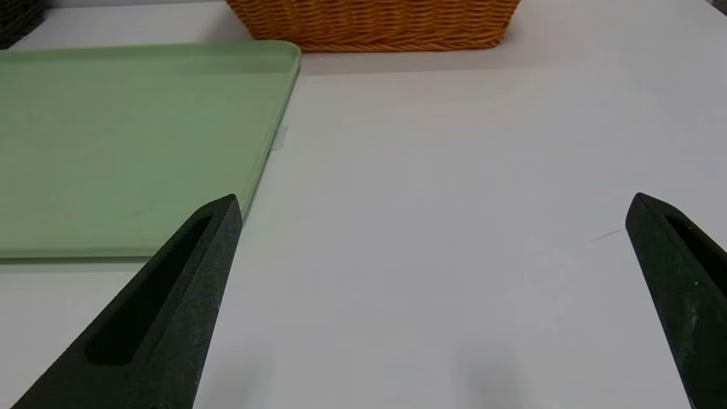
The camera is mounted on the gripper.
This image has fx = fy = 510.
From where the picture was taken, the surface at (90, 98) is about 42 centimetres away.
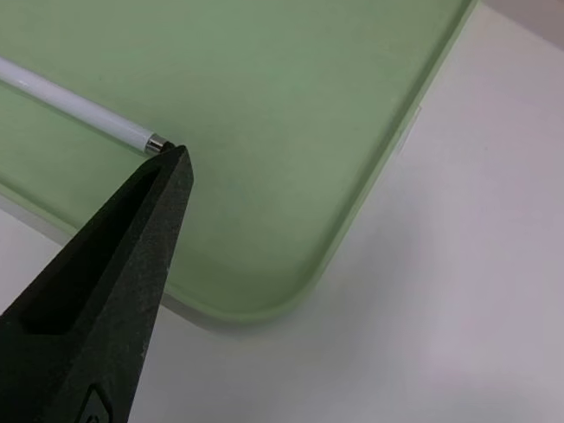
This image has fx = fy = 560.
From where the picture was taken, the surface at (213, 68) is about 26 centimetres away.
